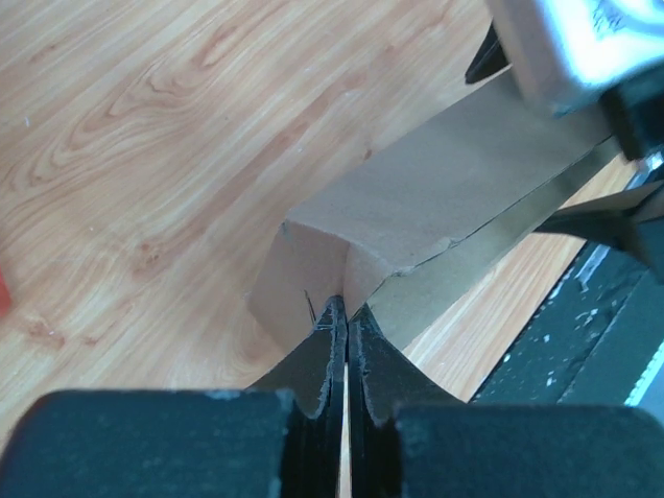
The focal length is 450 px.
<question>Figure out whether point (366, 176) or point (447, 222) is nearer the camera.</question>
<answer>Point (447, 222).</answer>
<question>Please report the distance between the lens and point (487, 41).</question>
<answer>0.218 m.</answer>
<question>Less than 0.4 m between the lens and point (482, 199)? Return a boolean.</question>
<answer>True</answer>
<question>How far does point (350, 344) lie from the point of view of this shot?</question>
<answer>0.105 m.</answer>
<question>Under 0.27 m from the camera, point (326, 149)? Return a boolean.</question>
<answer>False</answer>
<question>So how far away from us is point (249, 20) in this picture?</question>
<answer>0.393 m.</answer>
<question>need distance point (487, 41) to point (482, 199)</question>
<answer>0.118 m.</answer>
